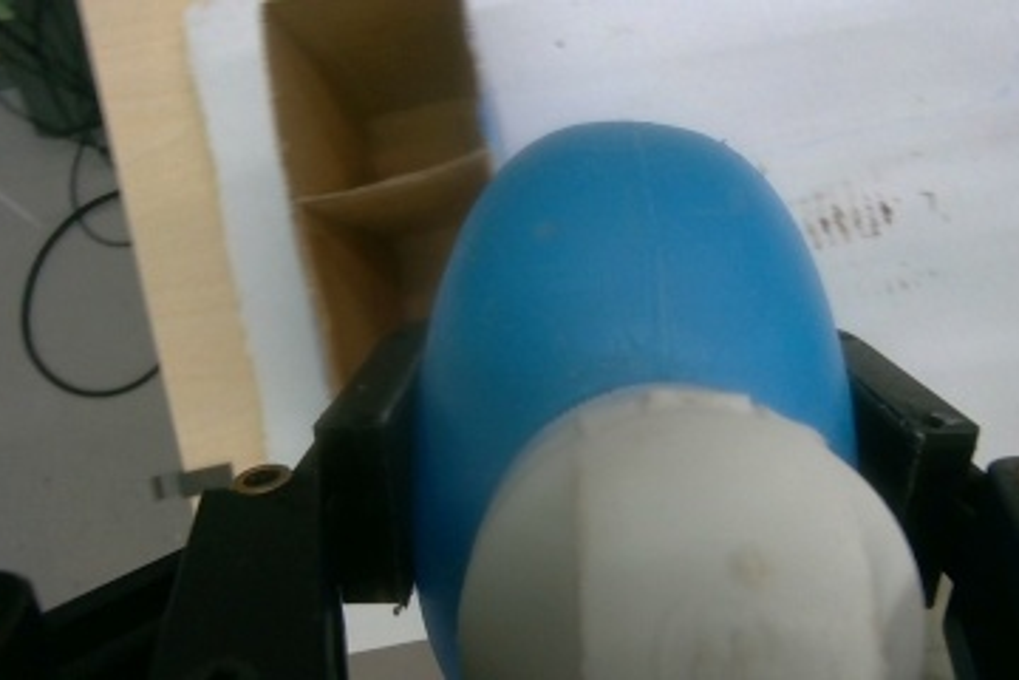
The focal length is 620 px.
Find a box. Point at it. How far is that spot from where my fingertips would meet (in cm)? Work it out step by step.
Where the fingertips would meet: at (607, 381), depth ~ 11.4 cm
Box: at (372, 66), depth ~ 38.2 cm
Ahead = object depth - fingertip depth = 38.2 - 11.4 = 26.8 cm
Right of the fingertips ~ -12.4 cm
Down from the fingertips ~ -17.8 cm
Straight-line distance = sqrt(ahead**2 + right**2 + down**2) = sqrt(26.8**2 + (-12.4)**2 + (-17.8)**2) = 34.5 cm
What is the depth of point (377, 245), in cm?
40.5
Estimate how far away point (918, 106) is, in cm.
44.3
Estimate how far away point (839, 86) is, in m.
0.45
